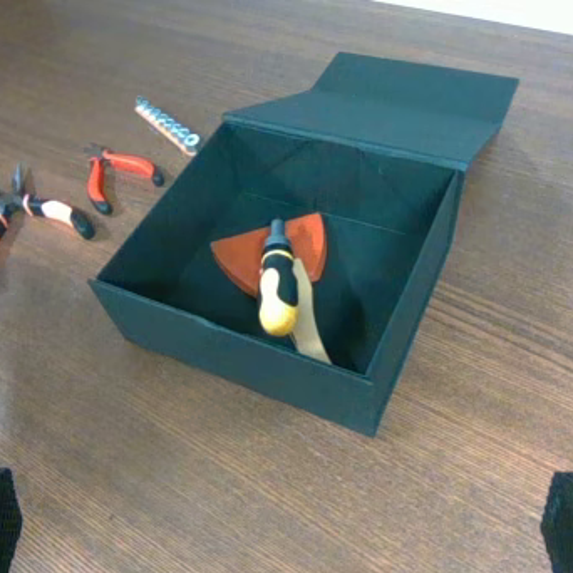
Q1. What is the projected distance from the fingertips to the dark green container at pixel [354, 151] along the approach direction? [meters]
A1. About 0.349 m.

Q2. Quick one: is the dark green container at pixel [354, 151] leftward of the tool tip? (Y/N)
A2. N.

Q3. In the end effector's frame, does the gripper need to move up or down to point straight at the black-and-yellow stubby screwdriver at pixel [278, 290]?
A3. Down.

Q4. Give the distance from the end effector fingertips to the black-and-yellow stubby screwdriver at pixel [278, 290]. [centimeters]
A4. About 28.4 cm.

